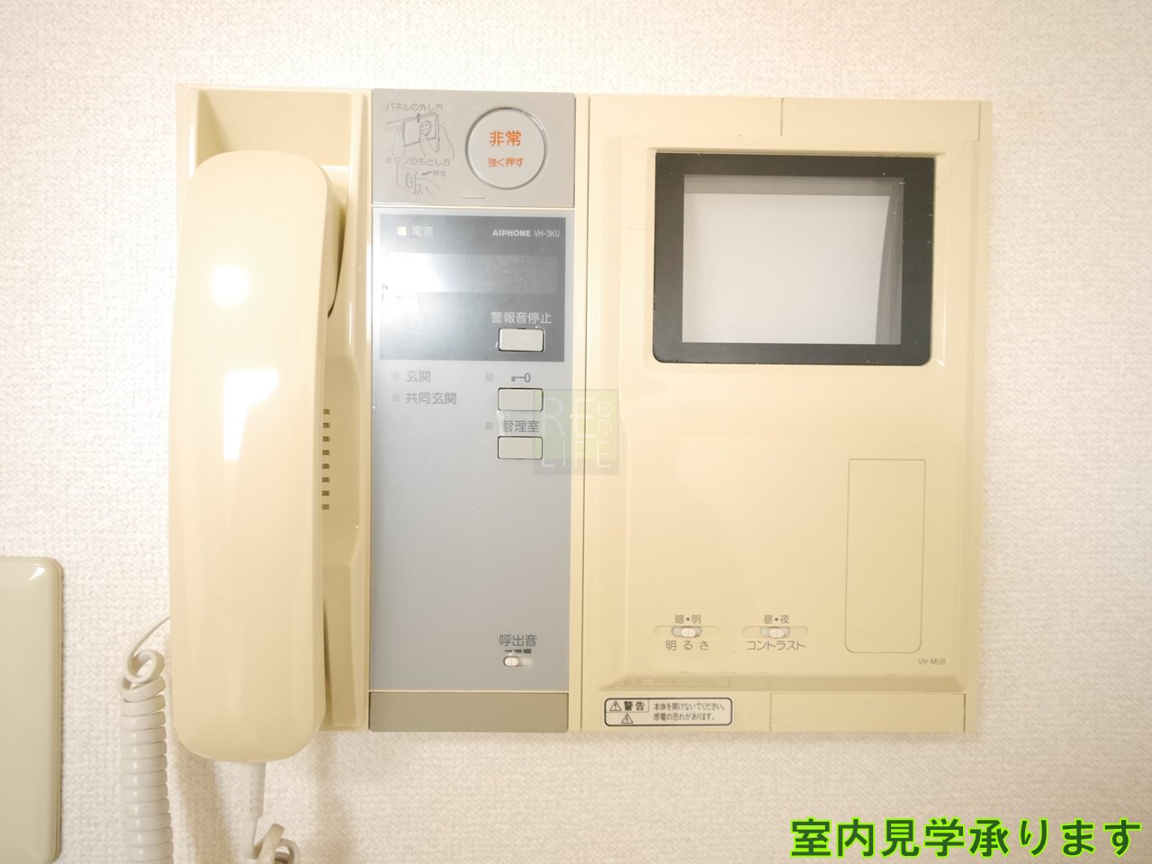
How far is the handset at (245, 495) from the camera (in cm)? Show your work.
Opposite edges: (260, 151), (242, 763)
True span ≈ 20.9 cm
Span in the image = √((260 - 242)² + (763 - 151)²) = 612 px
Focal length ≈ 930 px
Distance = focal length · true span / span in the image = 930 · 20.9 / 612 = 31.8 cm
